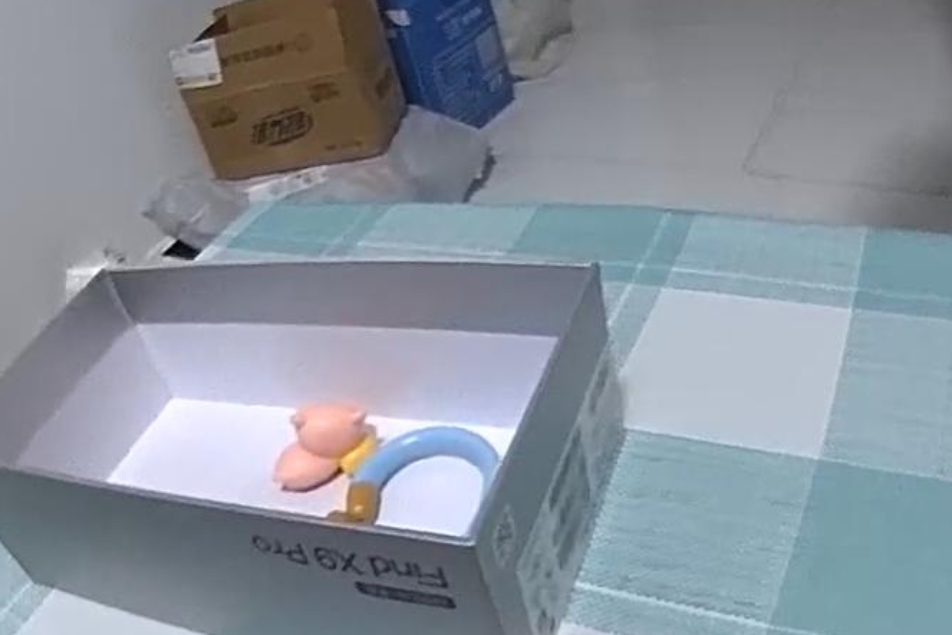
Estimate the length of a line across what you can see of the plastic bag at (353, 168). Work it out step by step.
Physical size ≈ 50.1 cm
Endpoints: (149, 205), (487, 145)
Size in pixels = sqrt((487 - 149)^2 + (205 - 145)^2) = 343 px
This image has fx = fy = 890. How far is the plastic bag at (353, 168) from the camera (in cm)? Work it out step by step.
Distance from the camera = focal length * physical size / size in pixels = 890 * 50.1 / 343 = 130.0 cm
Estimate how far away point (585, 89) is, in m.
1.46
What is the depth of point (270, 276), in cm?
27.3
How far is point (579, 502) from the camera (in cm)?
22.5
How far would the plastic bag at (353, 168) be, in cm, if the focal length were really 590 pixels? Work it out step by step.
Distance from the camera = focal length * physical size / size in pixels = 590 * 50.1 / 343 = 86.2 cm
